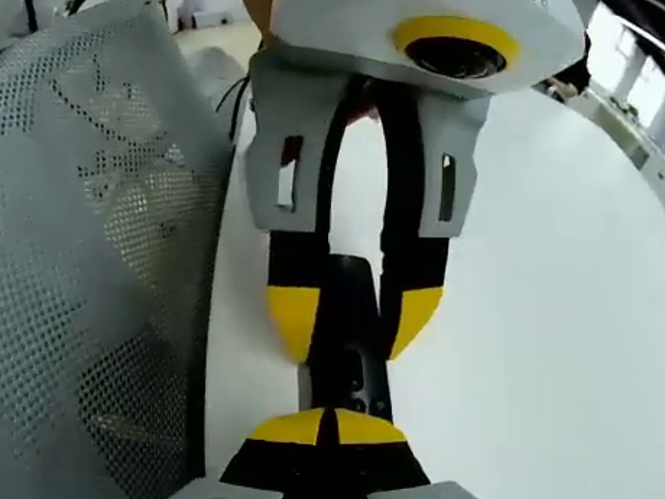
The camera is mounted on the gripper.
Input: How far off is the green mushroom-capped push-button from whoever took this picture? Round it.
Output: I can't find the green mushroom-capped push-button in this picture.
Input: Find the remote control. Give the pixel, then the depth in mm.
Output: (349, 339), 151 mm
